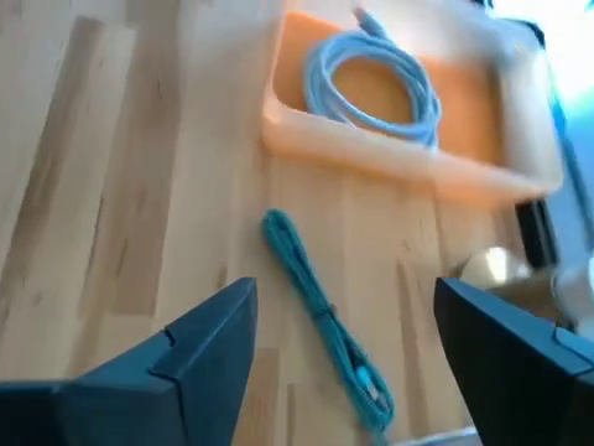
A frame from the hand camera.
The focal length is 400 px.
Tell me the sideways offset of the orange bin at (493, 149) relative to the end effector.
right: 17.5 cm
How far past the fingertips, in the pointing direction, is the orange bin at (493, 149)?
~32.4 cm
